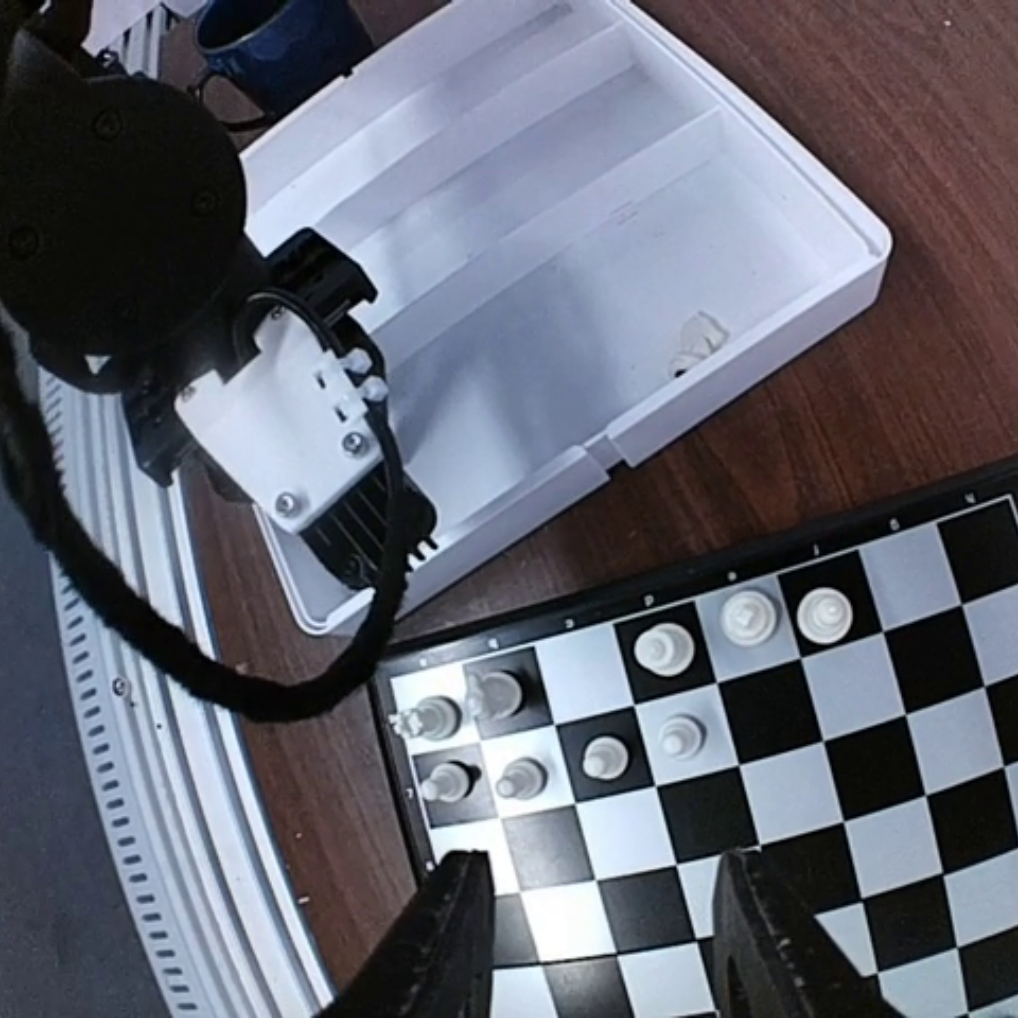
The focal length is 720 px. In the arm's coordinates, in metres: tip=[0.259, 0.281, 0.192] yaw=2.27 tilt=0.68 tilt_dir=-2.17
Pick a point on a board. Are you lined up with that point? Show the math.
Board: at (917, 768)
Going straight down, the gripper lands at: (701, 758)
Error right in the image ≈ 0.079 m
Error up in the image ≈ -0.009 m
Image right, in the arm's axes = (cos(yaw), sin(yaw)) = (cos(2.27), sin(2.27)) = (-0.644, 0.765)
Image up, in the arm's axes = (-sin(yaw), cos(yaw)) = (-0.765, -0.644)
Move = error right × image right + error up × image up = 0.079 × (-0.644, 0.765) + (-0.009) × (-0.765, -0.644) = (-0.044, 0.066) m
Goal = tip + move = (0.259, 0.281) + (-0.044, 0.066) = (0.215, 0.347) m
Distance to move = √((-0.044)² + 0.066²) = 0.079 m
Lined up (within 0.02 m)? 0.079 ≥ 0.02, so no
